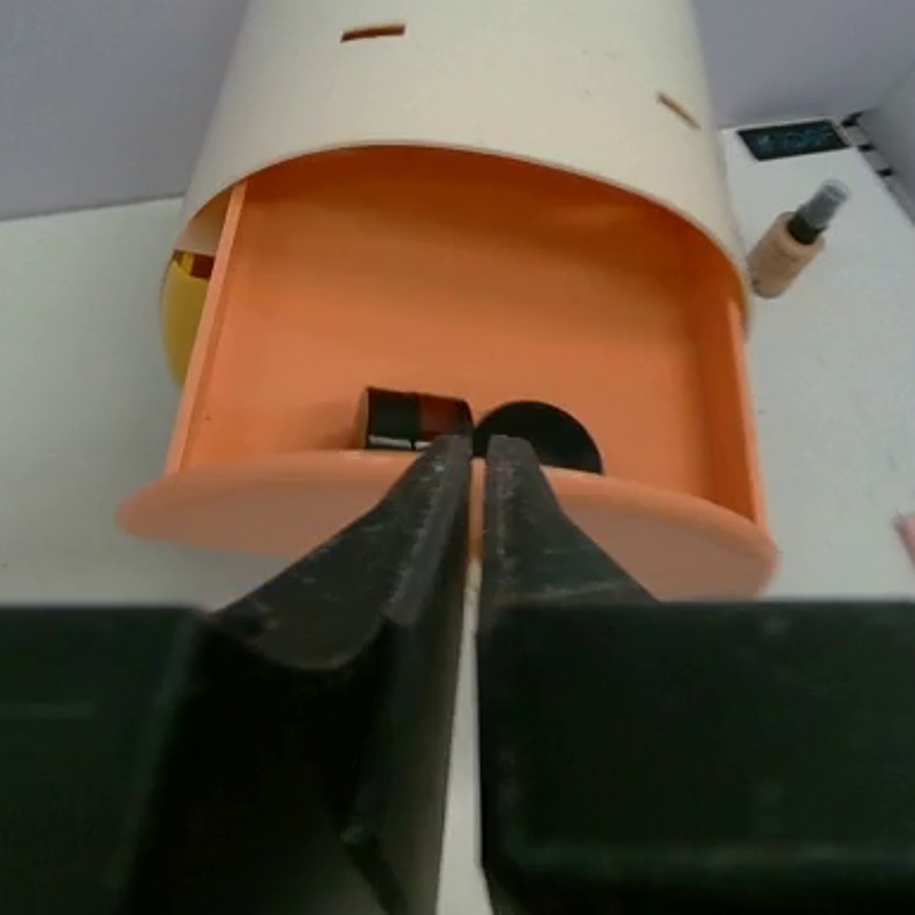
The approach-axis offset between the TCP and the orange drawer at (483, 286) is 16.7 centimetres.
